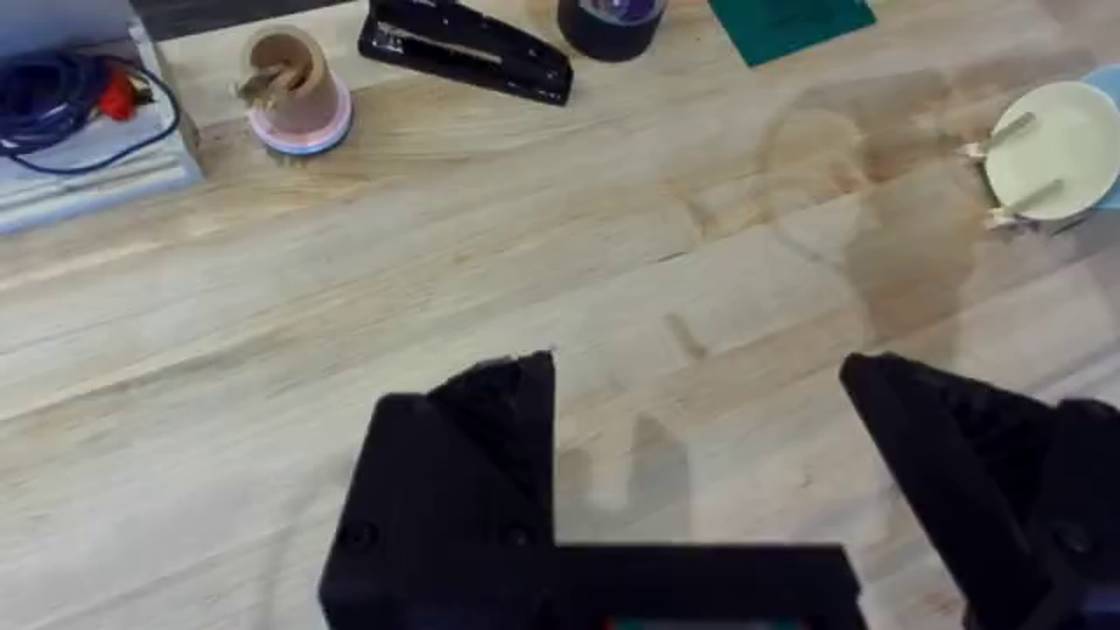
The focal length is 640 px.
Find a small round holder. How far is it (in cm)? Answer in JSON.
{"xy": [294, 91], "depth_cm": 45.2}
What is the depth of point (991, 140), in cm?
59.3
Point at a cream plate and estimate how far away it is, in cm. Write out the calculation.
Location: (1059, 156)
Edge pixels: (1052, 84), (1052, 219)
Span in the image = 219 - 84 = 135 px
Physical span ≈ 11.4 cm
Depth = focal length * physical span / span in the image = 640 * 11.4 / 135 = 54.0 cm
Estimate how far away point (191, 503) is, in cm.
43.3
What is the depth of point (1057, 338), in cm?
57.6
